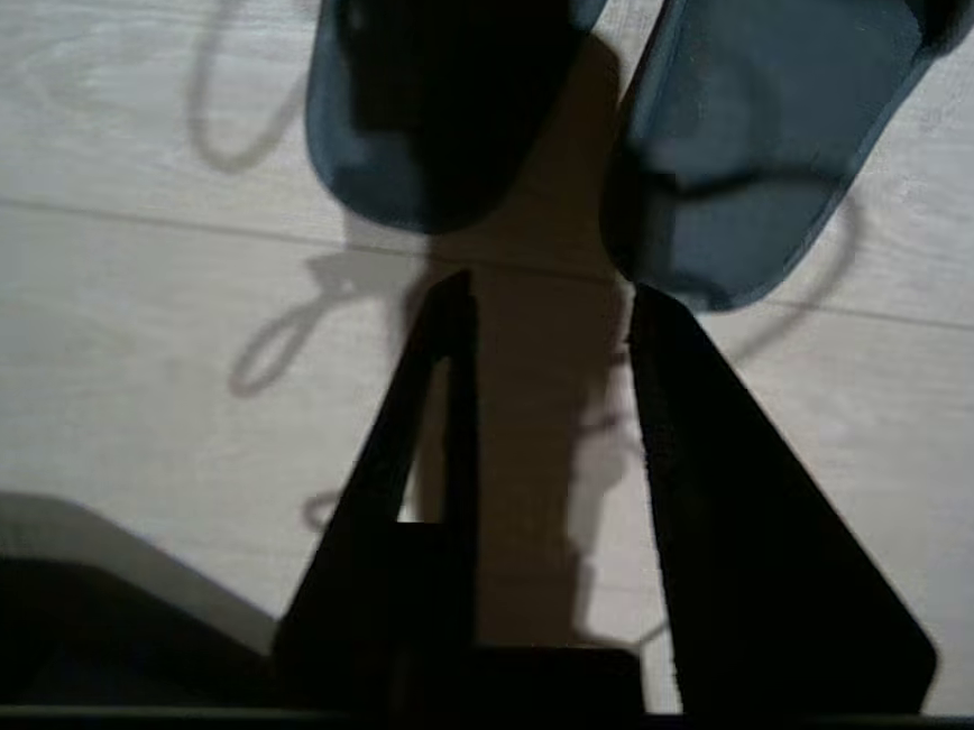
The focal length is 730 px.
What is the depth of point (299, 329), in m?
0.315
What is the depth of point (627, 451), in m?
0.352
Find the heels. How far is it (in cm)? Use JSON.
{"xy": [452, 58], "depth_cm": 23.9}
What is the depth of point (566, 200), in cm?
27.9
